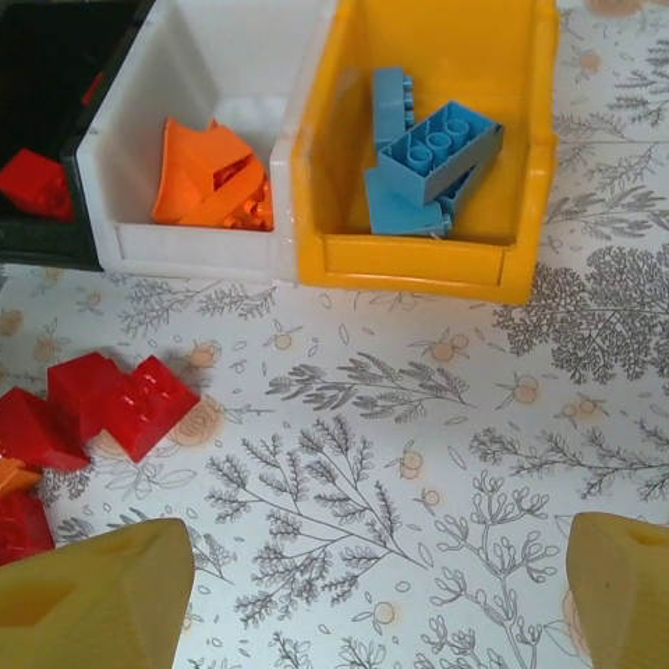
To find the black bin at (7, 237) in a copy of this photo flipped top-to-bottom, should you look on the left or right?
Left

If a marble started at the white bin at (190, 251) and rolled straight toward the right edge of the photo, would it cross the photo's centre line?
Yes

